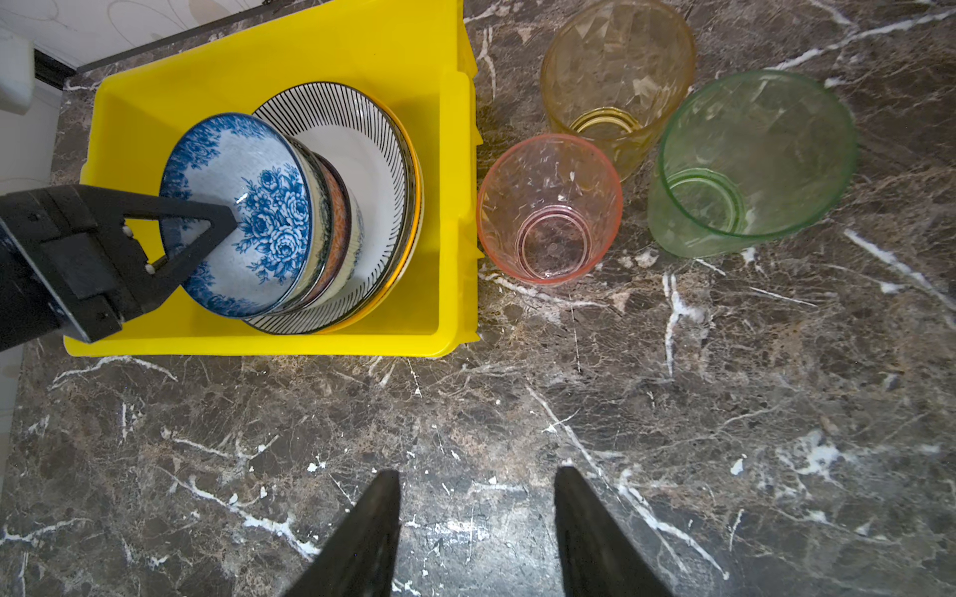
Input: whats the distance to the yellow plastic bin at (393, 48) from the gripper fingers
(Unit: inches)
Output: 11.9
Input: wrist camera vertical offset from the gripper's centerline to the green cup
(Unit: inches) Use signs: + is up.
Output: 3.2
Input: What would it take, sideways and vertically, for the arm to point at the blue-floral bowl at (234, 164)? (Unit: inches) Count right and up as positive.
Output: [-6.3, 2.3]
